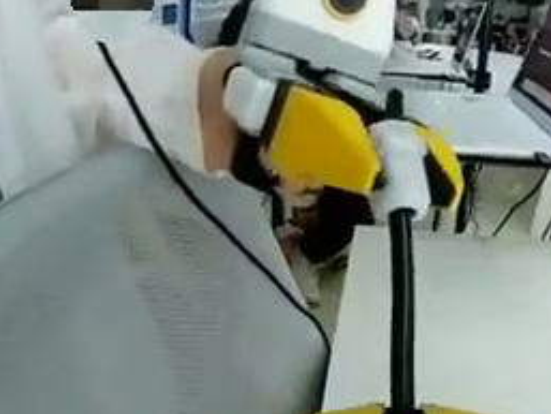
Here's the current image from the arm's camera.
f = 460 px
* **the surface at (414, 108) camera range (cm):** 68.1
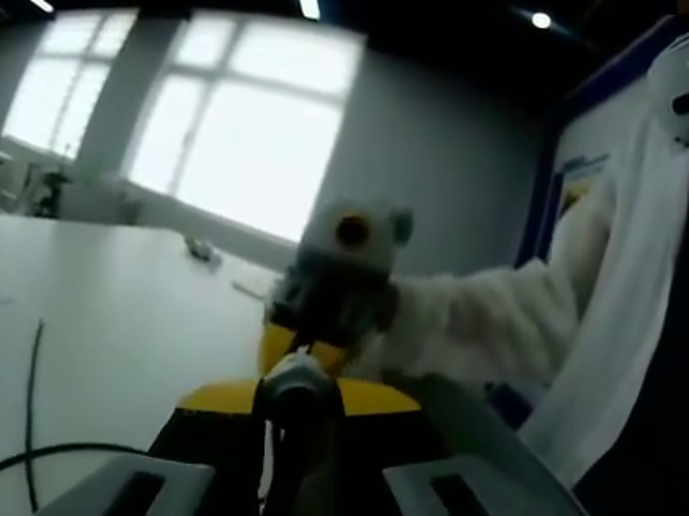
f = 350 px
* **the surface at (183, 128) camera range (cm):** 241.5
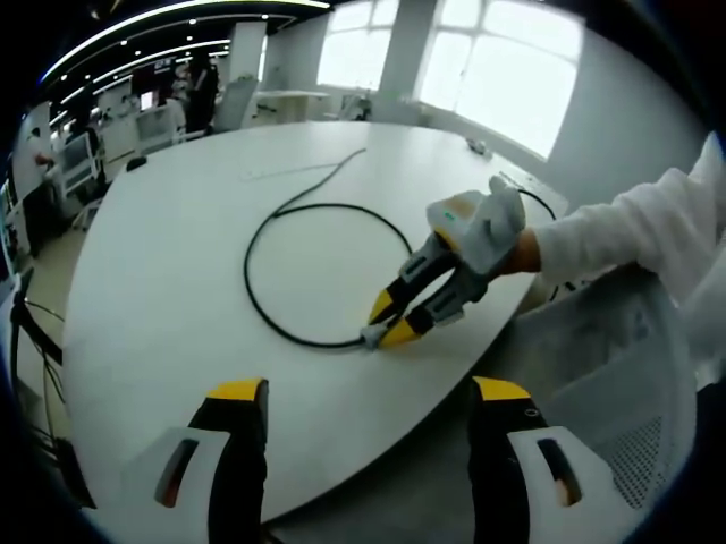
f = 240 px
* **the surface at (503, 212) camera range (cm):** 15.2
